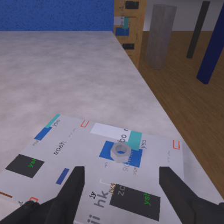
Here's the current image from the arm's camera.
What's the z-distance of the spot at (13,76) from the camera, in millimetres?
462
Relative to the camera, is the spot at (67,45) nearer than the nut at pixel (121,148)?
No.
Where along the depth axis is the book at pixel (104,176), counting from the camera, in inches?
8.2
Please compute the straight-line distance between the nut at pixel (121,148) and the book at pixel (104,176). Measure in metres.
0.048
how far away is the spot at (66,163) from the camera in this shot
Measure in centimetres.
22.1
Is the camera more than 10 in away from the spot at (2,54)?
Yes.
